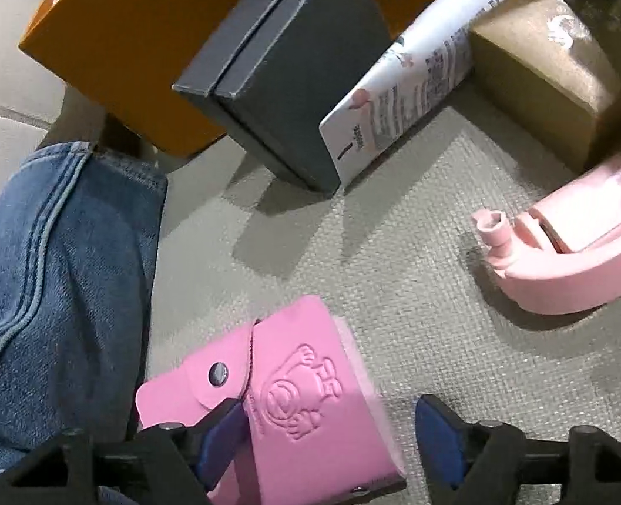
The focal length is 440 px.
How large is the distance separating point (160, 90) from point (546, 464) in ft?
0.699

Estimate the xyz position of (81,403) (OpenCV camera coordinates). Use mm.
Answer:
(-97, 60, 157)

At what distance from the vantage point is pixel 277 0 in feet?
0.437

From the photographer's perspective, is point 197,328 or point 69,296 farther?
point 197,328

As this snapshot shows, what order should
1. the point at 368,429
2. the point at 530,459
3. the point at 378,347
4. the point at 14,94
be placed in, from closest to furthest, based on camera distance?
1. the point at 530,459
2. the point at 368,429
3. the point at 378,347
4. the point at 14,94

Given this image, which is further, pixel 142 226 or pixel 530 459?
pixel 142 226

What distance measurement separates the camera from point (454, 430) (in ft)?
0.331

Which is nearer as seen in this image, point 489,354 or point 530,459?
point 530,459

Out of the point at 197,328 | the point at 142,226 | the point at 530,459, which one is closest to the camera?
the point at 530,459

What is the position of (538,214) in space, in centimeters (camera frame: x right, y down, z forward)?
(7.2, -1.4, 12.7)

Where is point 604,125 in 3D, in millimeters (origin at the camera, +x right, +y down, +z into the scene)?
(93, -44, 115)

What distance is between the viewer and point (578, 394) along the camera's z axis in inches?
4.77

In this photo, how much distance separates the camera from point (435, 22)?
0.452 feet

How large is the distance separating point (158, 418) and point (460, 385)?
0.405ft

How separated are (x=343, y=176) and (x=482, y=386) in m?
0.097

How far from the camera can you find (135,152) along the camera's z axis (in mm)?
276

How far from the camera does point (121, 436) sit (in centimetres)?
18.5

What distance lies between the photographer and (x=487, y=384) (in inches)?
5.37

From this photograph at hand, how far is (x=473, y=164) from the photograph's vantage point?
0.164m

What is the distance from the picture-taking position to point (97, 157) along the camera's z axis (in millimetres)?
229

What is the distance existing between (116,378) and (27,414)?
0.187 feet

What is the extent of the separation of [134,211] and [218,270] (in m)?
0.067

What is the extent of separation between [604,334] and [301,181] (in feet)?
0.432
